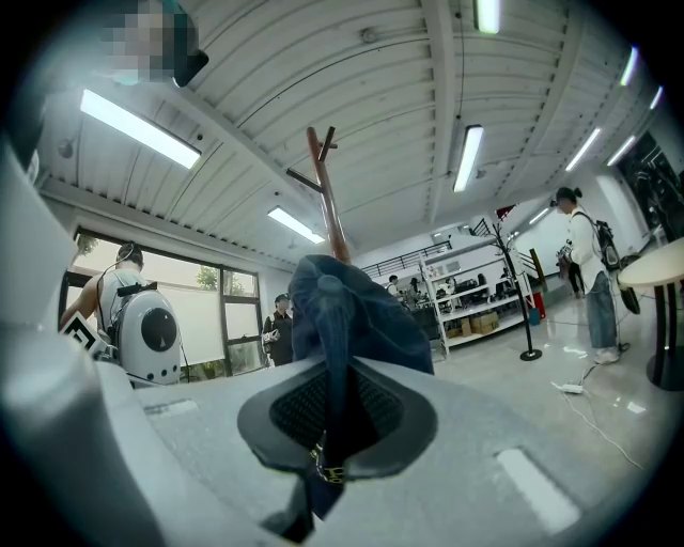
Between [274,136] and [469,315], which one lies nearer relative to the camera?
[274,136]

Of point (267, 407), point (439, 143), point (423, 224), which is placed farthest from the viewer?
point (423, 224)

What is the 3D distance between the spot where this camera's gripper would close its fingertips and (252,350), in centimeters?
375.7

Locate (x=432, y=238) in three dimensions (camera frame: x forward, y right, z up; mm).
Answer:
(5334, 3169, 1270)

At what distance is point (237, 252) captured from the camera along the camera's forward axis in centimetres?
273.8

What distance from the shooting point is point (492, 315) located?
7.166 feet

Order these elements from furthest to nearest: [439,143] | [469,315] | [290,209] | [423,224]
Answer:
[423,224] → [469,315] → [290,209] → [439,143]

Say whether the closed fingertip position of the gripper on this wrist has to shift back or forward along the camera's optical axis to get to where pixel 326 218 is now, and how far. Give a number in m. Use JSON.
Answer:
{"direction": "forward", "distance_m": 0.219}

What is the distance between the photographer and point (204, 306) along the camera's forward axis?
230.9 cm

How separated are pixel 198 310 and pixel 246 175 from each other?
7.679ft

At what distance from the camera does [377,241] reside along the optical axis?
150.40 inches

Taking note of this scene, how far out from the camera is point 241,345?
273.6 cm

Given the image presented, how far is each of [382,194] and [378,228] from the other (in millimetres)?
1067

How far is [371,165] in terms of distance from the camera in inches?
71.58

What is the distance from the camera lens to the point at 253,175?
1.56 m

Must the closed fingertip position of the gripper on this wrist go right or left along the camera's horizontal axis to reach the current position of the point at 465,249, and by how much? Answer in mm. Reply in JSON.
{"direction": "right", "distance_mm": 2433}

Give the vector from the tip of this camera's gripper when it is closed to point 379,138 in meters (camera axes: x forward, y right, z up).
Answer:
(1.350, 0.401, 1.555)

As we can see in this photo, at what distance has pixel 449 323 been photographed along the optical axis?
2912 mm

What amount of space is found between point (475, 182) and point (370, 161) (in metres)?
2.17

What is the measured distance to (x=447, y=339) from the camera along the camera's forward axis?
2.66 meters

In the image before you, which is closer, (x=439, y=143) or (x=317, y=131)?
(x=317, y=131)

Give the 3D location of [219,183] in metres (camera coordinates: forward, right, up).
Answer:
(1.477, -1.469, 1.072)

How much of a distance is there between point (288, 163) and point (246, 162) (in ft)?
1.50

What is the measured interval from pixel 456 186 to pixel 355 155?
1.53 meters

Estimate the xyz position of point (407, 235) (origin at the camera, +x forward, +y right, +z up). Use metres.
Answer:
(3.580, 1.483, 0.899)

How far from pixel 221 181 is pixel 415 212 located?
328.7 centimetres

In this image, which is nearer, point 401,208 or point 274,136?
point 274,136
